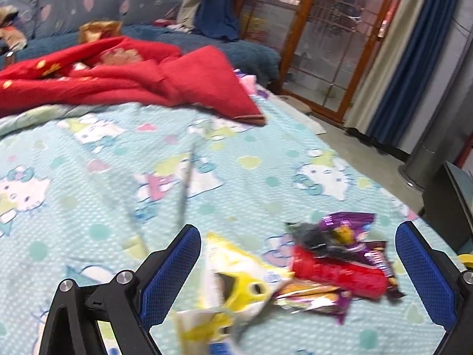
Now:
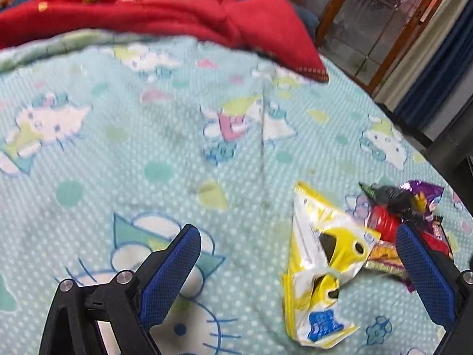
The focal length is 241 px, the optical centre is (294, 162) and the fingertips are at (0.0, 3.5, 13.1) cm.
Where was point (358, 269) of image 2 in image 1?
[259, 308]
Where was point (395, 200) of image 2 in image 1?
[305, 238]
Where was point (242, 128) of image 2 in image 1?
[169, 187]
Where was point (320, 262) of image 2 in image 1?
[215, 303]
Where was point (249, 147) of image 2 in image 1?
[169, 205]
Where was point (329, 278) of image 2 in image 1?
[222, 316]
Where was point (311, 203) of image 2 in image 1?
[217, 251]
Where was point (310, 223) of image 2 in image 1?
[212, 269]
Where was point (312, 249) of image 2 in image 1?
[209, 292]
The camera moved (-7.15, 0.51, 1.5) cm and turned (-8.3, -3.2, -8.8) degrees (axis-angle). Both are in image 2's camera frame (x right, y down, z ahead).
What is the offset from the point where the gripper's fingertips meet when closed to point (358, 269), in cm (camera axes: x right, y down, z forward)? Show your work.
Same point in image 1: (259, 308)
Lens distortion: too large to triangulate
Estimated depth ≈ 14.2 cm
Right of the camera ≈ 4.1 cm
Down from the camera ≈ 6.9 cm
Offset = (right, down, depth) − fingertips = (4.1, 6.9, 14.2) − (0.0, 3.5, 13.1) = (4.1, 3.4, 1.1) cm
Between the fingers? no
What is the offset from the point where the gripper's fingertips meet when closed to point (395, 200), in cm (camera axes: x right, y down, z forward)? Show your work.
Same point in image 1: (305, 238)
Lens distortion: too large to triangulate
Estimated depth ≈ 19.1 cm
Right of the camera ≈ 8.6 cm
Down from the camera ≈ 3.2 cm
Offset = (right, down, depth) − fingertips = (8.6, 3.2, 19.1) − (0.0, 3.5, 13.1) = (8.6, -0.3, 6.0) cm
Between the fingers? no
